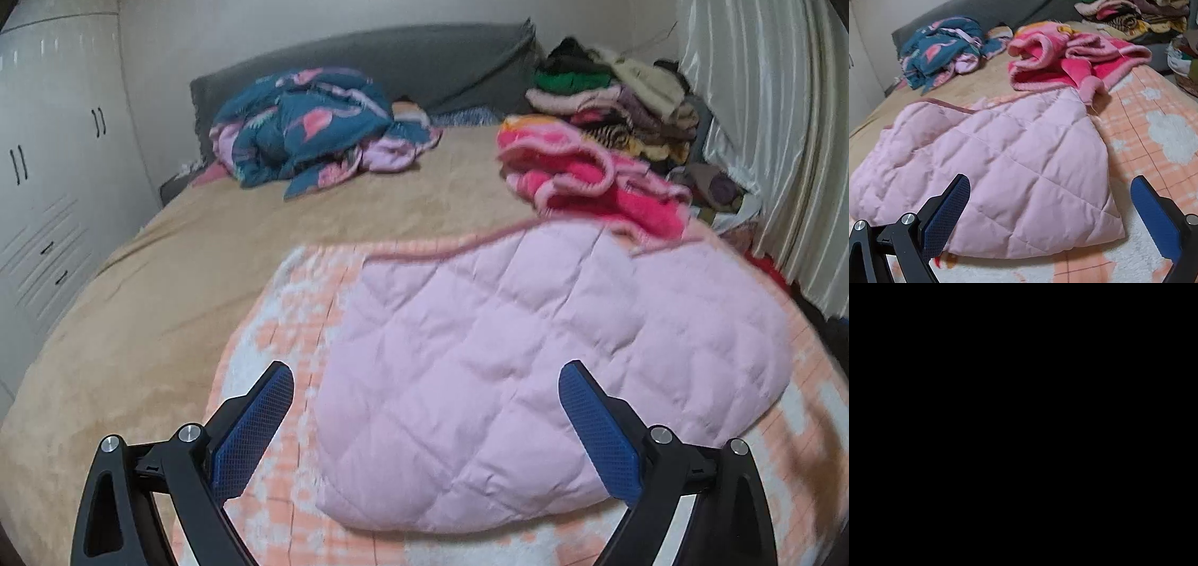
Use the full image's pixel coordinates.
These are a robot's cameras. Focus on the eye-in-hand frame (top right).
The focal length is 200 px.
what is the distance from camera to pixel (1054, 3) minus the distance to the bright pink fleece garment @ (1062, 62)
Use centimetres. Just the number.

92.3

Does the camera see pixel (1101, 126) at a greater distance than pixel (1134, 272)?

yes

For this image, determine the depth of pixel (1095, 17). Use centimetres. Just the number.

124.9

